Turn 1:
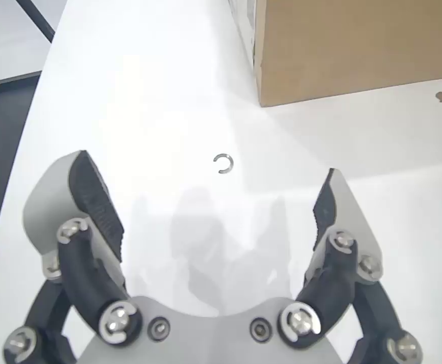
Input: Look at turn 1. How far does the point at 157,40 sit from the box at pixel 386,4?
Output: About 23.3 cm apart.
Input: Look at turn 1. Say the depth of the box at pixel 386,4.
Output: About 14.1 cm.
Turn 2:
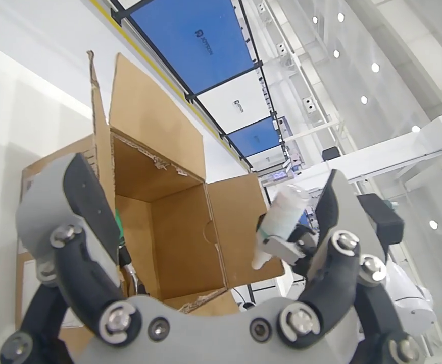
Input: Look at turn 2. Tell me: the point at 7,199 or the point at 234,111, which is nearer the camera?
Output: The point at 7,199 sits closer.
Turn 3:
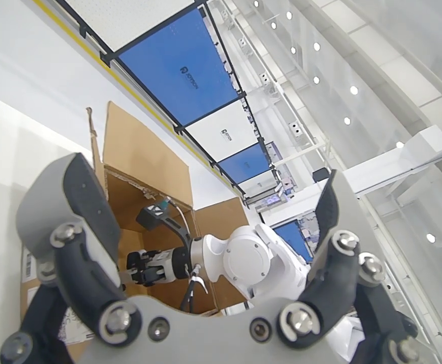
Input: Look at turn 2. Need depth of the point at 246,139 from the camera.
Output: Estimated at 469.2 cm.
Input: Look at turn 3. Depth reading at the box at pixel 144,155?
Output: 44.2 cm.
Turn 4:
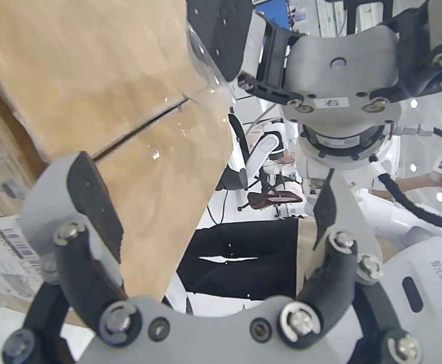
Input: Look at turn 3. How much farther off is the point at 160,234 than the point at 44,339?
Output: The point at 160,234 sits 53.4 cm further back.
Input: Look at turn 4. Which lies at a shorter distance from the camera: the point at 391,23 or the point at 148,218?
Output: The nearer one is the point at 391,23.
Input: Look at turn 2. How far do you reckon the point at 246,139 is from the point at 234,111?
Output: 93.5 cm or so.
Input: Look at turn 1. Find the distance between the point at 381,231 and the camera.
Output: The camera is 17.8 cm from the point at 381,231.
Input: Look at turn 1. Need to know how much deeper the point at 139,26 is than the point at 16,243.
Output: It's 8.7 cm deeper.
